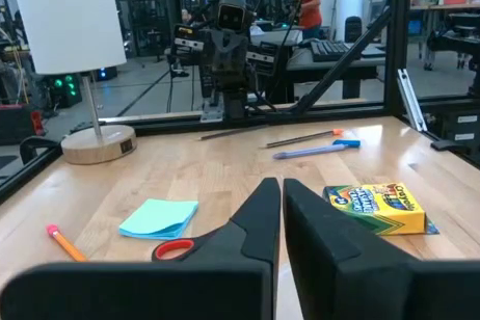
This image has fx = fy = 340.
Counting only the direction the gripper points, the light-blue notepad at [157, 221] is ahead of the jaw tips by 26 cm.
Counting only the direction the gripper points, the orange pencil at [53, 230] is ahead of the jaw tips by 25 cm.
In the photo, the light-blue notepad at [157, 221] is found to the left of the gripper.
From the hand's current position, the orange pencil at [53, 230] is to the left.
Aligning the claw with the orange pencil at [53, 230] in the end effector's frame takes 26 cm left and 19 cm down.
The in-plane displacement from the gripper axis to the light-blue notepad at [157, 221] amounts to 13 cm left and 19 cm down.
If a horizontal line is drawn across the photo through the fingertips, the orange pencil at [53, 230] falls below it.
